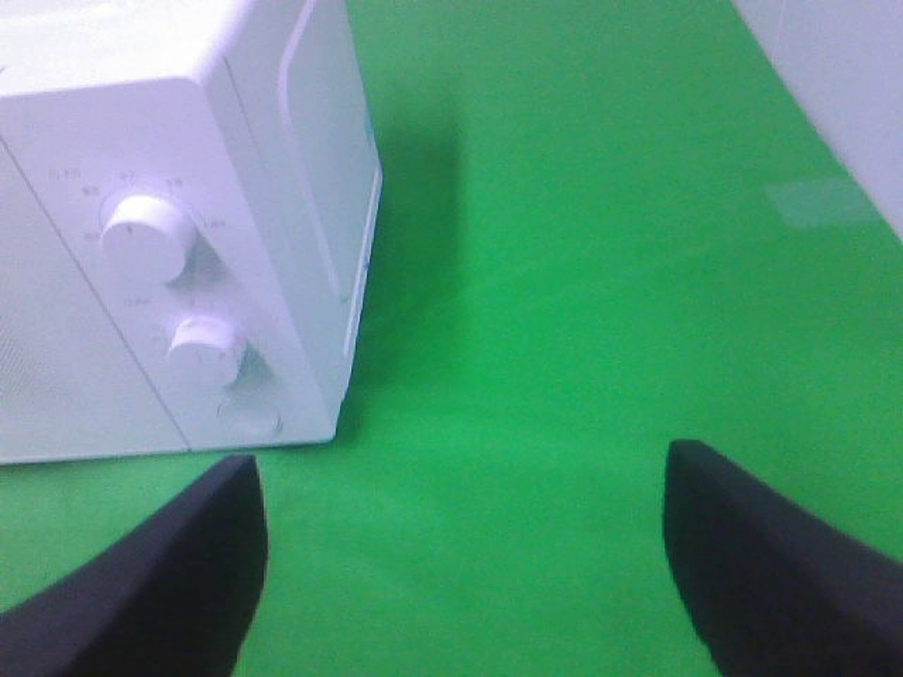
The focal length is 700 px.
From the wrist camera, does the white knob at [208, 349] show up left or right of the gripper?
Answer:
Left
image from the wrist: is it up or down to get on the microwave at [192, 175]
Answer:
Up
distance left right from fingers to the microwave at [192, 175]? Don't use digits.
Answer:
Left eleven centimetres
